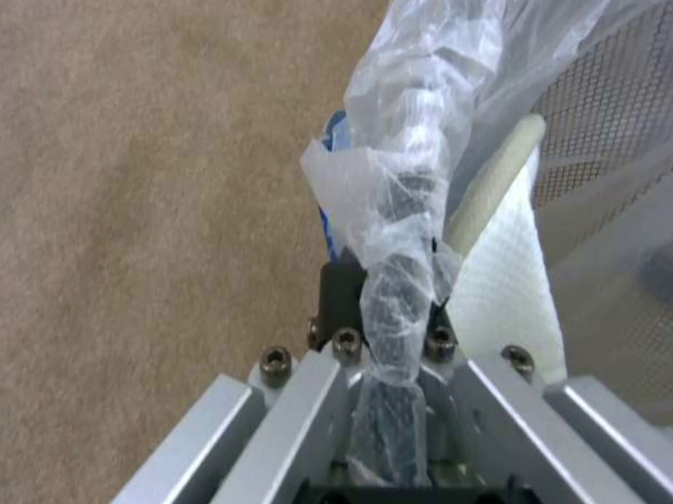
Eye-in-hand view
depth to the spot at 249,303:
411 mm
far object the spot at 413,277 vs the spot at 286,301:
The spot at 286,301
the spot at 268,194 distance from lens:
454 mm
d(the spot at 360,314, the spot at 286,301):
316 mm
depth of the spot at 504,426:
76 mm
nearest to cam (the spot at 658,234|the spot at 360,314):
The spot at 360,314
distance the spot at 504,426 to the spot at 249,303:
363 mm
